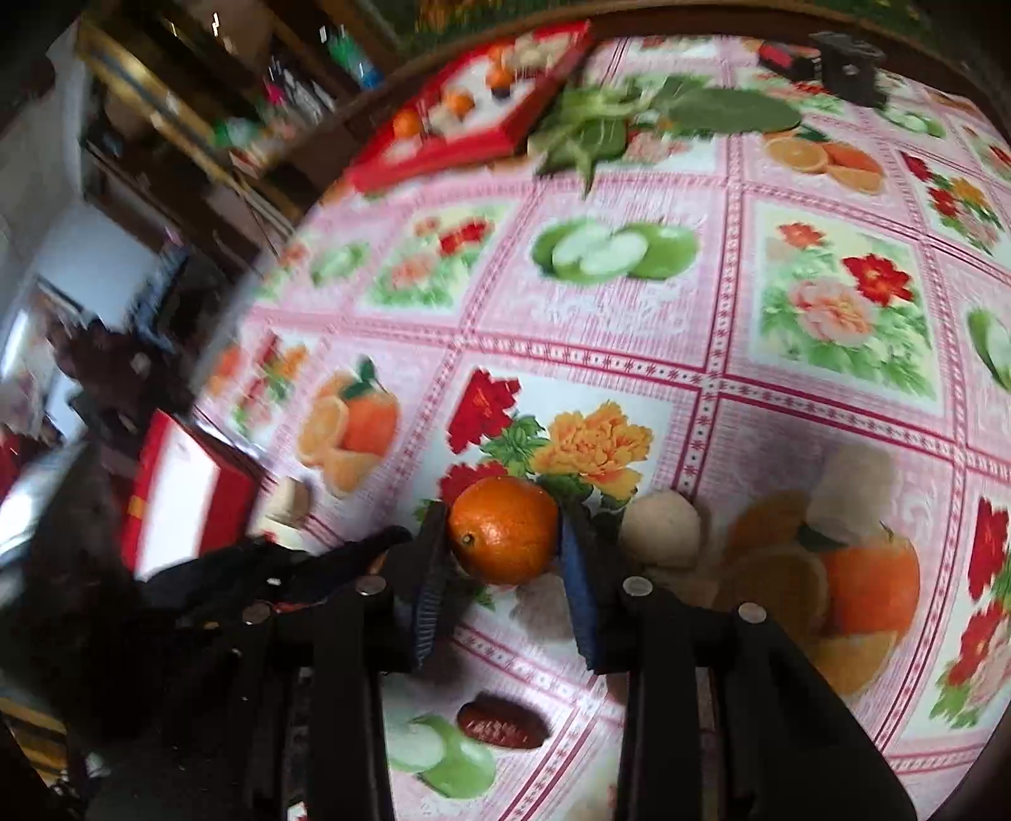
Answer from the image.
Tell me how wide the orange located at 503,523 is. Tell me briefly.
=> The orange located at 503,523: about 32 millimeters.
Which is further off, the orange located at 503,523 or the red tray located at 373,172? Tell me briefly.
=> It's the red tray.
